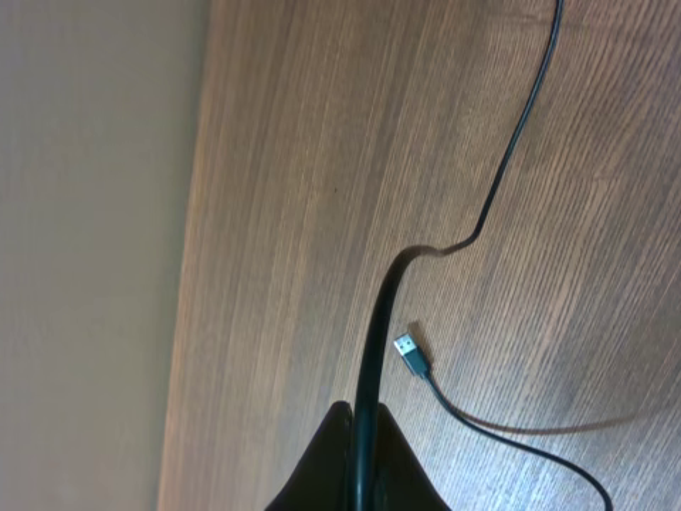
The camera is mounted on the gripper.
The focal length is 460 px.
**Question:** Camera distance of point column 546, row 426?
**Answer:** Approximately 27.7cm.

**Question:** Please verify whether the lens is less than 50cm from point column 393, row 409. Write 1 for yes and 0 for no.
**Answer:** 1

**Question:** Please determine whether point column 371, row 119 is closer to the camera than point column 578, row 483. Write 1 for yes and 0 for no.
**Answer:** 0

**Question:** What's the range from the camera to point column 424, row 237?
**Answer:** Its depth is about 31.9cm.

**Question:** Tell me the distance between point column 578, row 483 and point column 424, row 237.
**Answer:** 17.9cm

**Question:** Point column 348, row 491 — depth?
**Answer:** 6.8cm, roughly.

